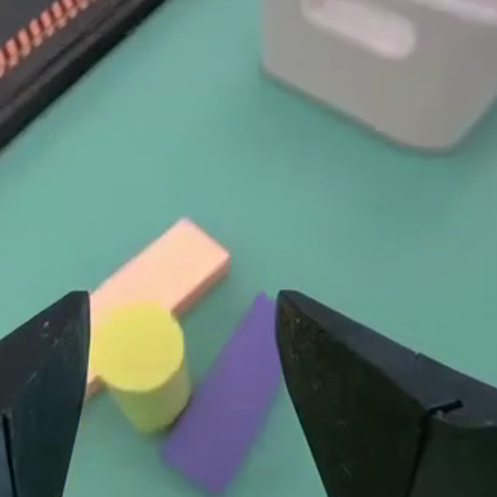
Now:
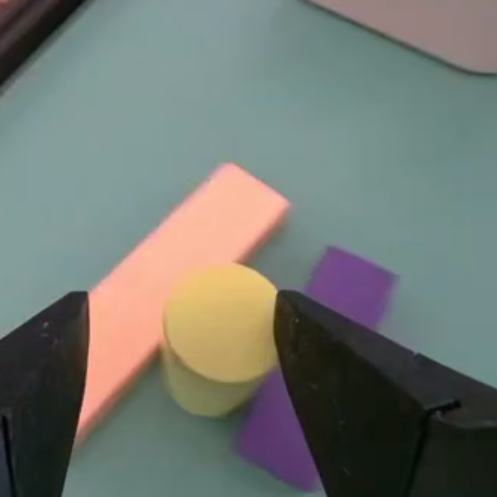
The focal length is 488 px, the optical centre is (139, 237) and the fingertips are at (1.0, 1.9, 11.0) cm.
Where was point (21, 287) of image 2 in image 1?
[4, 311]
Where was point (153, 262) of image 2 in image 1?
[114, 296]
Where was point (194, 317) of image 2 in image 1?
[124, 352]
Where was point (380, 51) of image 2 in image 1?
[332, 127]
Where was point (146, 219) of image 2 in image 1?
[114, 258]
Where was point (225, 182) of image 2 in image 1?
[176, 235]
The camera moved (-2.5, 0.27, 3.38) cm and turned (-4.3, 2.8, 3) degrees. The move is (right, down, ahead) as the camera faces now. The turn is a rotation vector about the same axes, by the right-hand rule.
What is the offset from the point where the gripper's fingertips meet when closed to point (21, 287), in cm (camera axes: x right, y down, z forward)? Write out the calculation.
Same point in image 1: (4, 311)
Lens distortion: small
With the camera's turn undone = (4, 311) rotated by (4.3, -2.8, -3) degrees = (-18, 282)
Shift in x = -18 - 21 = -39 px
Pixels from centre = -18 - 139 = -157 px
Depth = (focal length · move right - pixels from centre · move ahead) / shift = (488 · (-2.5) - (-157) · 3.38) / (-39) = (-1220 - (-530.66)) / (-39) = -689.34 / (-39) = 17.7 cm
Right of the camera = (x - centre x) · depth / focal length = (21 - 139) · 17.7 / 488 = -4.3 cm
Down from the camera = (y - centre y) · depth / focal length = (287 - 237) · 17.7 / 488 = 1.8 cm
From the fingertips = (right, down, depth) - fingertips = (-4.3, 1.8, 17.7) - (1.0, 1.9, 11.0) = (-5.3, -0.1, 6.7) cm
Would the fingertips close on that exact spot? no
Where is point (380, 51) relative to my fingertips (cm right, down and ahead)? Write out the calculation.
Same point in image 1: (332, 127)
Lens distortion: small
With the camera's turn undone = (332, 127) rotated by (4.3, -2.8, -3) degrees = (302, 81)
Shift in x = 302 - 380 = -78 px
Pixels from centre = 302 - 139 = 163 px
Depth = (focal length · move right - pixels from centre · move ahead) / shift = (488 · (-2.5) - 163 · 3.38) / (-78) = (-1220 - 550.94) / (-78) = -1770.94 / (-78) = 22.7 cm
Right of the camera ≈ 11.4 cm
Down from the camera ≈ -8.7 cm
From the fingertips = (right, down, depth) - fingertips = (11.4, -8.7, 22.7) - (1.0, 1.9, 11.0) = (10.4, -10.6, 11.7) cm
Would the fingertips close on that exact spot? no
